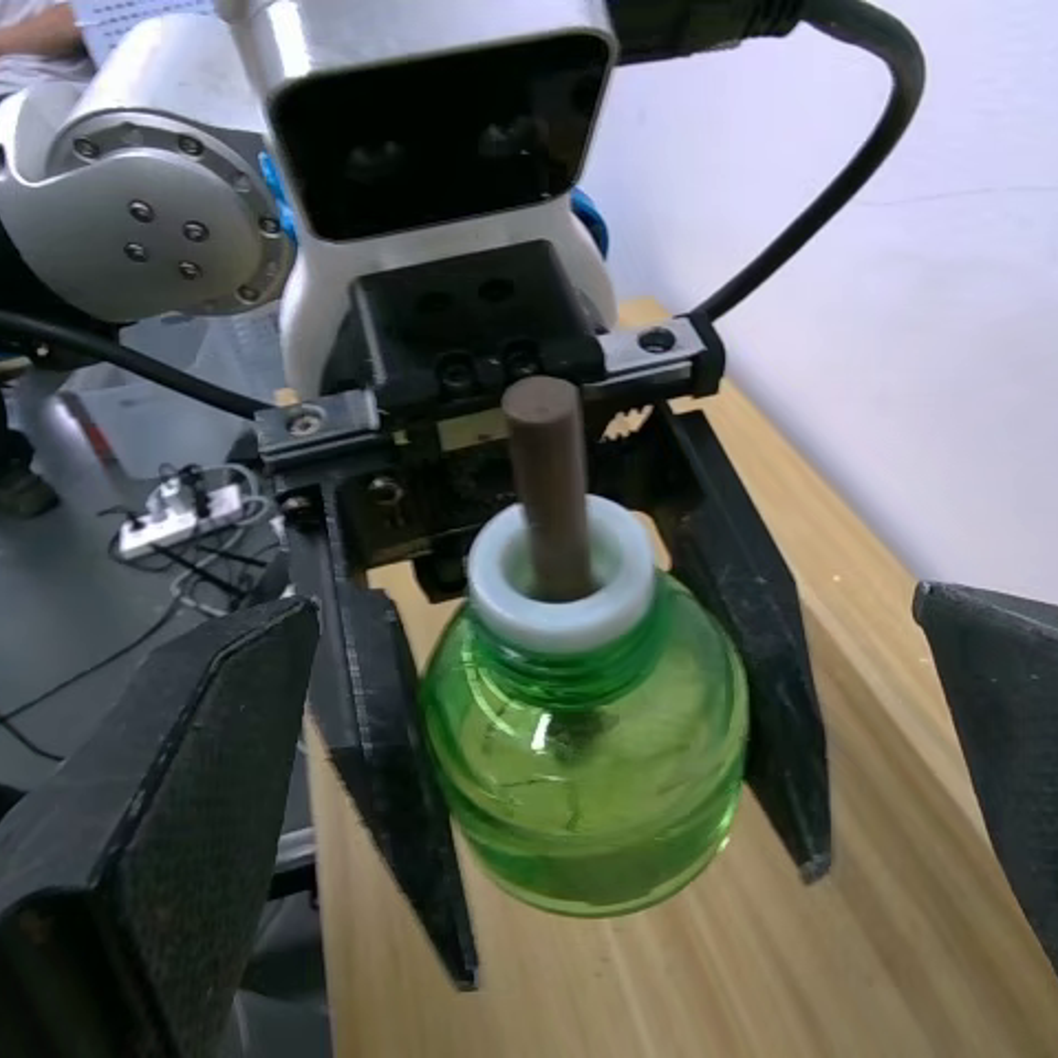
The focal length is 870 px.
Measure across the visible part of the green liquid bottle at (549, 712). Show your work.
Actual span ≈ 3.9 cm
Edge pixels: (429, 734), (744, 679)
Span in pixels = √((744 - 429)² + (734 - 679)²) = 320 px
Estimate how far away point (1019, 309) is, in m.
0.30
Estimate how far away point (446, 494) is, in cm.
14.1
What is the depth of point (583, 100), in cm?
11.2
